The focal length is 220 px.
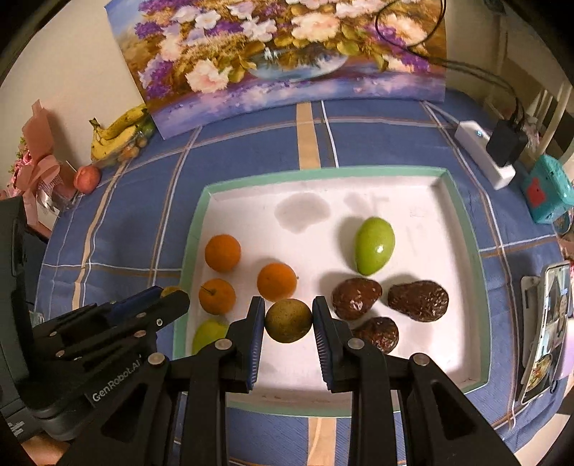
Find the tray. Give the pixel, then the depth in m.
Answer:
(196, 229), 0.229 m

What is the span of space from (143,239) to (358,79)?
43.1 cm

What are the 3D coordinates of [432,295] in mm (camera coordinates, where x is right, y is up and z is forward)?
(117, -40, 145)

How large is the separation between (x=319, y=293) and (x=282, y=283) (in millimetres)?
39

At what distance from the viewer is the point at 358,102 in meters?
0.305

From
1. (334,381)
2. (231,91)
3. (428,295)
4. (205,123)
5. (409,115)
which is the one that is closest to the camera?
(334,381)

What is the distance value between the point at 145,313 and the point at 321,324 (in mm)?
109

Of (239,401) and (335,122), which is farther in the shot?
(335,122)

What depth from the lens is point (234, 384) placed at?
0.212ft

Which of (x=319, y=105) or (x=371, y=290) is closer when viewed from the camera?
(x=371, y=290)

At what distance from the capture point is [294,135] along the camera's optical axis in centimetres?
28.6

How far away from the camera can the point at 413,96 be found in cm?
28.3

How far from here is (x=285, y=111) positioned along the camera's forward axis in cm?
32.5

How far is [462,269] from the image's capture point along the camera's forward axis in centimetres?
17.0

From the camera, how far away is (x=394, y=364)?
0.068 metres

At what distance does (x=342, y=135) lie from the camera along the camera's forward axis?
26.8cm

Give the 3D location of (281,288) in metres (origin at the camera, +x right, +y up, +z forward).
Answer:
(-0.003, -0.035, 0.179)

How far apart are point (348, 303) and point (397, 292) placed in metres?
0.046

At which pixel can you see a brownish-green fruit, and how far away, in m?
[288, 321], 0.109 m
